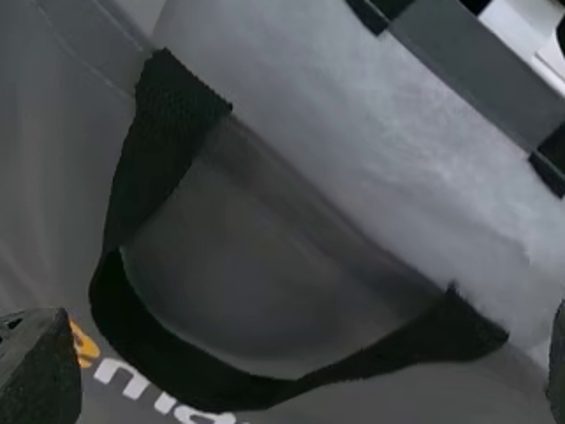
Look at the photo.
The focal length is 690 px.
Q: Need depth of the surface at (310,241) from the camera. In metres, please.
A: Roughly 0.231 metres from the viewpoint.
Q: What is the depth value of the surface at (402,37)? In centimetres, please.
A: It's 31.8 centimetres away.
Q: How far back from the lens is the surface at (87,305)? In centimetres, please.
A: About 33.0 centimetres.
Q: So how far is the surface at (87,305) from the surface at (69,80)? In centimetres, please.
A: That's roughly 12.3 centimetres.
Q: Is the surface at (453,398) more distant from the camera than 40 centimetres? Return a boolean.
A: false
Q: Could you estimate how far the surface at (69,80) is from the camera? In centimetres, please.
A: The surface at (69,80) sits about 24.7 centimetres away.
